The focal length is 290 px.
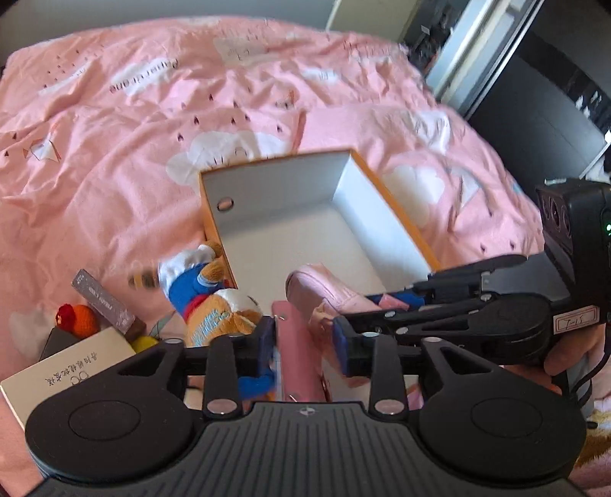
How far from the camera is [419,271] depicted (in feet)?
1.024

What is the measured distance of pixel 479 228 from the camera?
0.388m

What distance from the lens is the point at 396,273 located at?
0.356 metres

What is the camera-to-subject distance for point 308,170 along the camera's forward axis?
0.359 meters

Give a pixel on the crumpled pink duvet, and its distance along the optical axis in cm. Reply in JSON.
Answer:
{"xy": [153, 134], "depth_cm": 37.0}

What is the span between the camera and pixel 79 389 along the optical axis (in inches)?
2.06

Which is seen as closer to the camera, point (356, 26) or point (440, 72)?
point (356, 26)

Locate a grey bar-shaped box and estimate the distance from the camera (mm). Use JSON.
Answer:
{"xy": [103, 302], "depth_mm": 228}

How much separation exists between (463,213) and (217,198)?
0.357m

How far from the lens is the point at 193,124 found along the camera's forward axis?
40.7 cm

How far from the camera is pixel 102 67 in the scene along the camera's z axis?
41.2 centimetres

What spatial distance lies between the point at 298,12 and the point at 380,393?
1.928 meters

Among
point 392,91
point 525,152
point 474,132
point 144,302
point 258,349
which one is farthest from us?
point 525,152

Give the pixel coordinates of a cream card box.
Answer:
[65, 375]

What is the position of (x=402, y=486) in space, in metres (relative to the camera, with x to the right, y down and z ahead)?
(0.018, 0.041, 0.037)

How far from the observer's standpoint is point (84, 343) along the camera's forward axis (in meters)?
0.195

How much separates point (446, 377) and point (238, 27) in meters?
1.069

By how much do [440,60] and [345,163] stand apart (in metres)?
2.791

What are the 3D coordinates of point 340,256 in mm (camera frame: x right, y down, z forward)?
(50, -1, 396)

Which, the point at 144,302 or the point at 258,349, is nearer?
the point at 258,349

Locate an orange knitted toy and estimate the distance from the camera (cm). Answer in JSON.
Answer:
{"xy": [76, 317], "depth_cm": 22.1}
